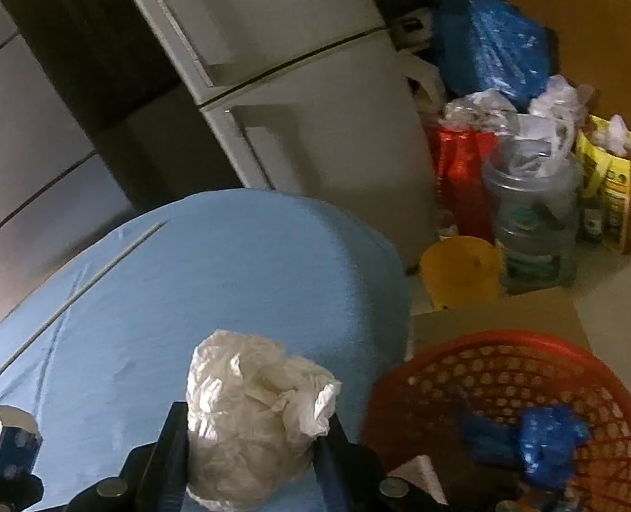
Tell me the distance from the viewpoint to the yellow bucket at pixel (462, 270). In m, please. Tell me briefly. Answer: 0.928 metres.
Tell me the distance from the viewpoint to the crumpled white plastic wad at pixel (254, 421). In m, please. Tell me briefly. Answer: 0.095 metres.
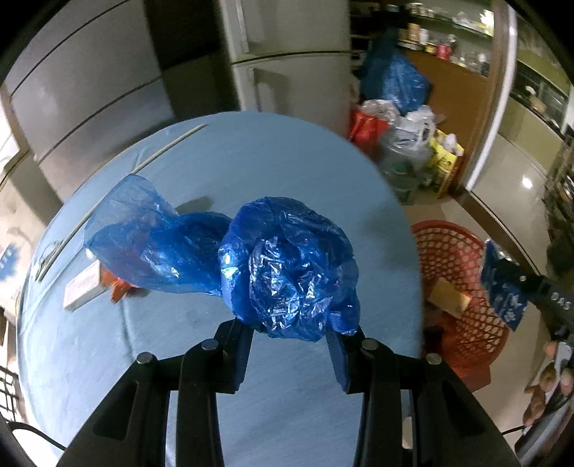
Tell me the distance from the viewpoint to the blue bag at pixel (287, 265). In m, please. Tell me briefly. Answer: 0.080 metres.
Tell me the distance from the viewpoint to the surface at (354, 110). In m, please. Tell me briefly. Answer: 0.917 metres.
